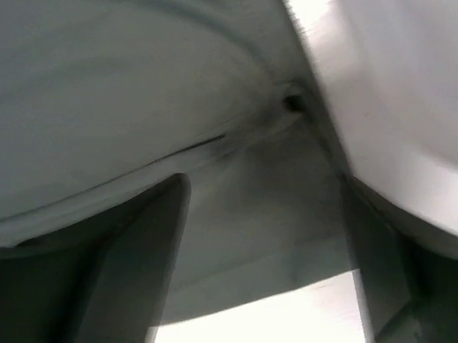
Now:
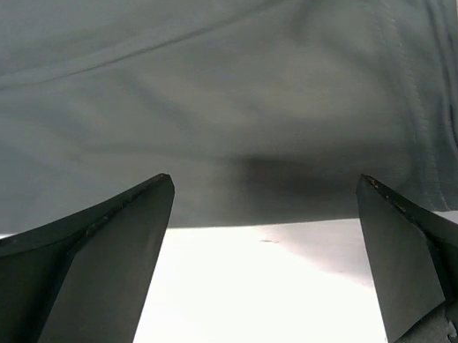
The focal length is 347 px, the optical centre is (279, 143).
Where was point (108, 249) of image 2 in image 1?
on the gripper
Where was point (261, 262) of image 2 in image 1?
out of view
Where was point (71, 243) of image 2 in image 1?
on the gripper
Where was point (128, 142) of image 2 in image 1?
out of view
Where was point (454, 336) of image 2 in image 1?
on the gripper
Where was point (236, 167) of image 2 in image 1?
out of view
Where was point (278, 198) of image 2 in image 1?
out of view
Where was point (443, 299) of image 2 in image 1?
on the gripper
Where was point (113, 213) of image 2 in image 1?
on the gripper
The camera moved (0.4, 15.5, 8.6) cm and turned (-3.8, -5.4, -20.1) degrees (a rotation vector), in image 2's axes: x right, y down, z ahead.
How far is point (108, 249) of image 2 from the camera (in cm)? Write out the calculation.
In image 1: it moves with the camera, so can't triangulate
Estimated depth ≈ 9.3 cm
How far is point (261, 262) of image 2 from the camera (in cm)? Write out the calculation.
In image 1: out of view, so can't triangulate
Estimated depth ≈ 21.9 cm
